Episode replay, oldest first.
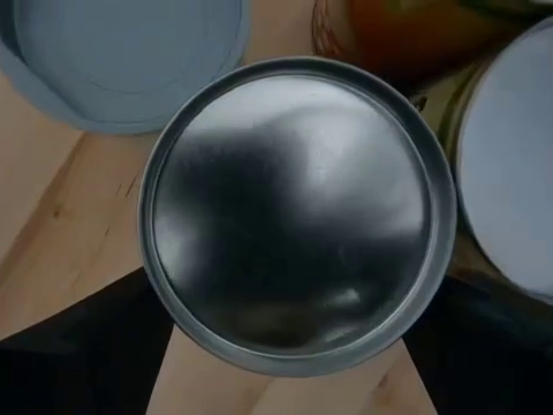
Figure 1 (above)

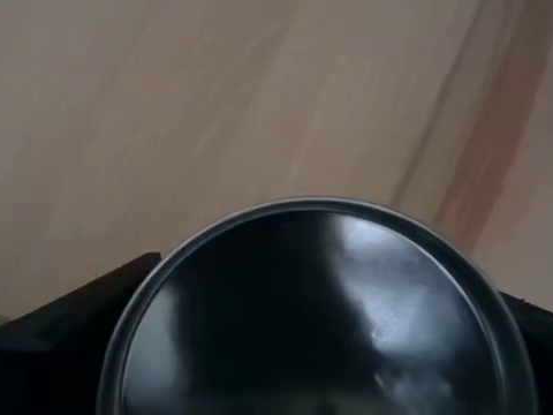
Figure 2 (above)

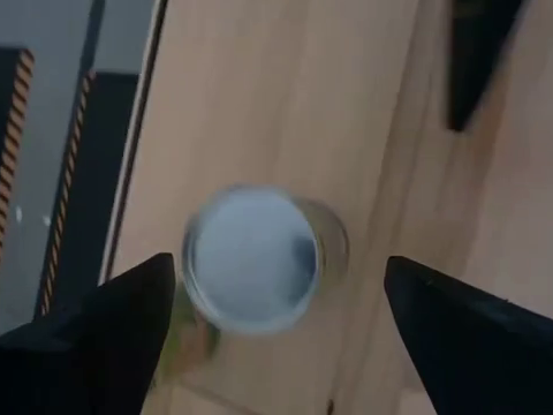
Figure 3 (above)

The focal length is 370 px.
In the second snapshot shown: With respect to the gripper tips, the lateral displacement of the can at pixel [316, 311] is 0.2 cm to the right.
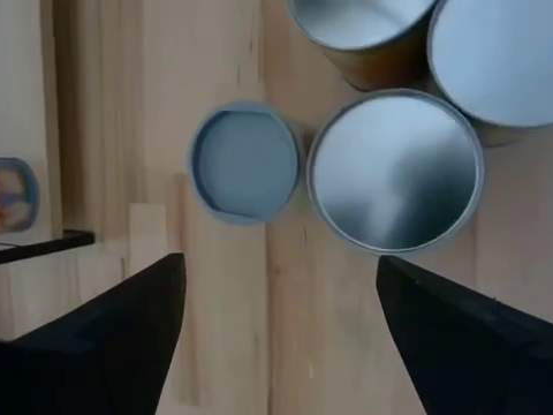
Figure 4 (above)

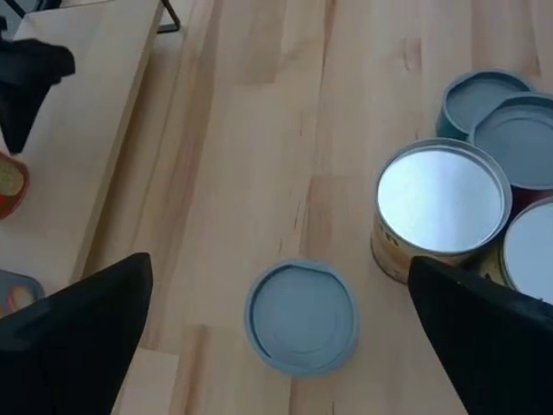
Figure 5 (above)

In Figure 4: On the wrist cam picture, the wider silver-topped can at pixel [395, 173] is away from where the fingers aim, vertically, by 1.7 cm up.
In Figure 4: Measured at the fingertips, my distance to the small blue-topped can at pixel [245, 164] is 10.6 cm.
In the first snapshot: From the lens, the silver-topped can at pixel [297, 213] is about 8.3 cm away.
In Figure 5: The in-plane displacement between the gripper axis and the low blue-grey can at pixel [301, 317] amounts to 1.7 cm to the right and 7.6 cm down.
